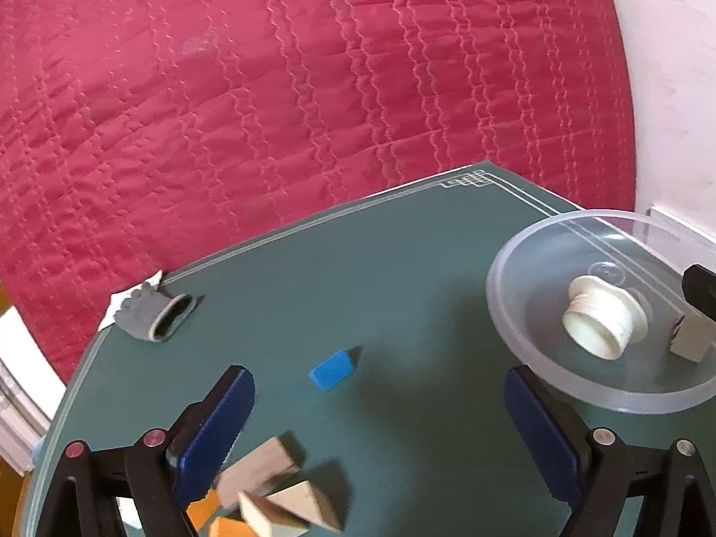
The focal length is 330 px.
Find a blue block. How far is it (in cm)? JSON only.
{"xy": [332, 368], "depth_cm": 23.2}
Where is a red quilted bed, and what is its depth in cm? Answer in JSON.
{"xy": [272, 60], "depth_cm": 41.9}
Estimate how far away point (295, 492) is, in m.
0.14
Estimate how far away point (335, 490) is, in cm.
16.7
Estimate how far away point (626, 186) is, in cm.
67.2
